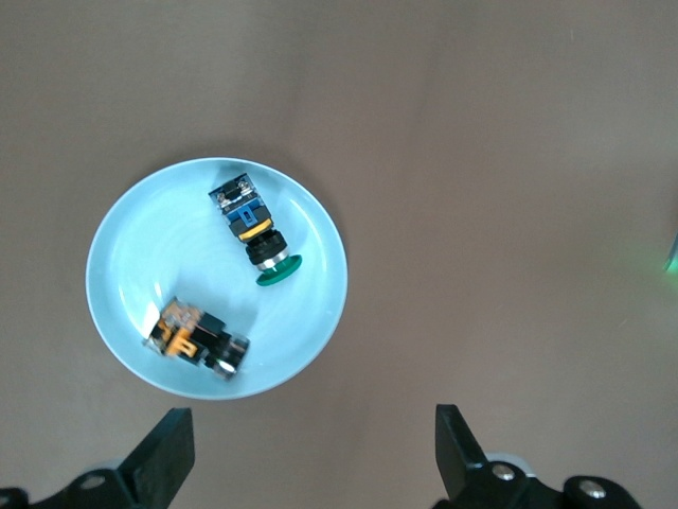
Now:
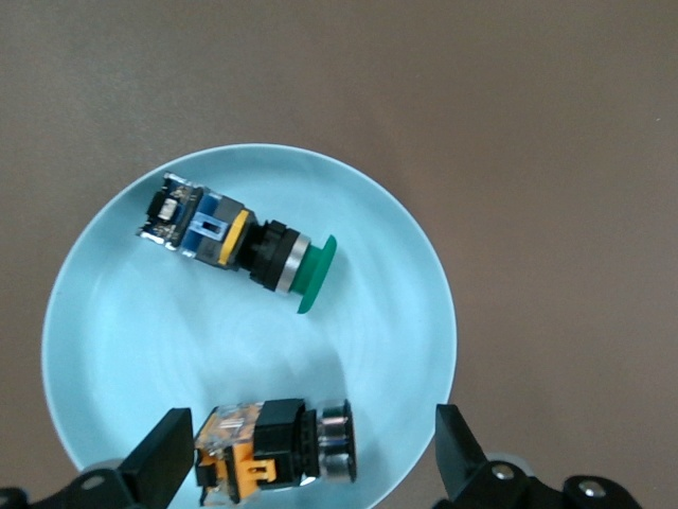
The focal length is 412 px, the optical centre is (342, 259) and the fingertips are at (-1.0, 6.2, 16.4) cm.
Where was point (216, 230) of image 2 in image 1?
[248, 219]
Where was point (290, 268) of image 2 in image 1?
[269, 263]
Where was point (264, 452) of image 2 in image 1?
[194, 340]
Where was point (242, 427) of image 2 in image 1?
[188, 319]
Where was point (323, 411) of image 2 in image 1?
[235, 339]
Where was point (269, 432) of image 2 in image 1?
[202, 333]
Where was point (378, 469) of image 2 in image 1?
[238, 381]
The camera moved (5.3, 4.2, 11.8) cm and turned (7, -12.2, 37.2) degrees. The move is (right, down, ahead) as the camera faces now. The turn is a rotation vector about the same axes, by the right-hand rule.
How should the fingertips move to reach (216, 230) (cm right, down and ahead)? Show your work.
Match in image 1: (248, 219)
Lens distortion: small
Without the rotation = (248, 219) rotated by (-7, 12.2, -37.2) degrees = (342, 303)
Parallax in x = 342 - 216 = 126 px
Pixels from centre = 342 - 342 = 0 px
Depth = (focal length × move right - pixels from centre × move ahead) / parallax = (412 × 5.3 - 0 × 11.8) / 126 = (2183.6 - 0) / 126 = 2183.6 / 126 = 17.3 cm
Right of the camera = (x - centre x) × depth / focal length = (216 - 342) × 17.3 / 412 = -5.3 cm
Down from the camera = (y - centre y) × depth / focal length = (230 - 259) × 17.3 / 412 = -1.2 cm
Offset = (right, down, depth) - fingertips = (-5.3, -1.2, 17.3) - (-1.0, 6.2, 16.4) = (-4.3, -7.4, 0.9) cm
Between the fingers? no
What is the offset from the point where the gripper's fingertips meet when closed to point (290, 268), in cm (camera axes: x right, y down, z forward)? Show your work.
Match in image 1: (269, 263)
Lens distortion: small
Without the rotation = (269, 263) rotated by (-7, 12.2, -37.2) degrees = (384, 326)
Parallax in x = 384 - 290 = 94 px
Pixels from centre = 384 - 342 = 42 px
Depth = (focal length × move right - pixels from centre × move ahead) / parallax = (412 × 5.3 - 42 × 11.8) / 94 = (2183.6 - 495.6) / 94 = 1688 / 94 = 18.0 cm
Right of the camera = (x - centre x) × depth / focal length = (290 - 342) × 18.0 / 412 = -2.3 cm
Down from the camera = (y - centre y) × depth / focal length = (268 - 259) × 18.0 / 412 = 0.4 cm
Offset = (right, down, depth) - fingertips = (-2.3, 0.4, 18.0) - (-1.0, 6.2, 16.4) = (-1.3, -5.8, 1.6) cm
Between the fingers? no
